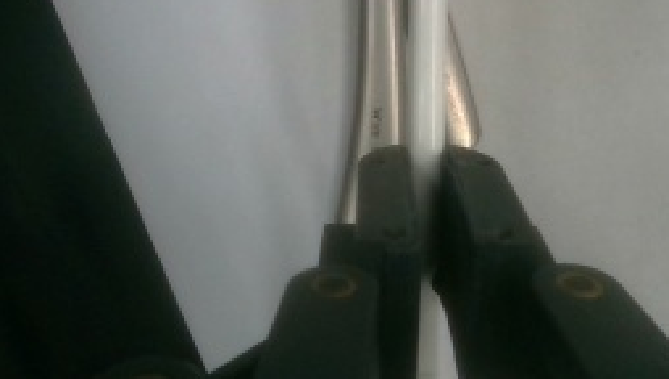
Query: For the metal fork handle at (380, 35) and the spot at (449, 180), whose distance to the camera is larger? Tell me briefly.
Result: Probably the metal fork handle at (380, 35).
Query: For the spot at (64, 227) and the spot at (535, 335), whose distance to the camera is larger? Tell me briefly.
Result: Probably the spot at (64, 227).
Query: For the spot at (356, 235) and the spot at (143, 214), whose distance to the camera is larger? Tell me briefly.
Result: Probably the spot at (143, 214).
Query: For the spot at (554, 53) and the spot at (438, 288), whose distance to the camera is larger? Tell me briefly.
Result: Probably the spot at (554, 53).
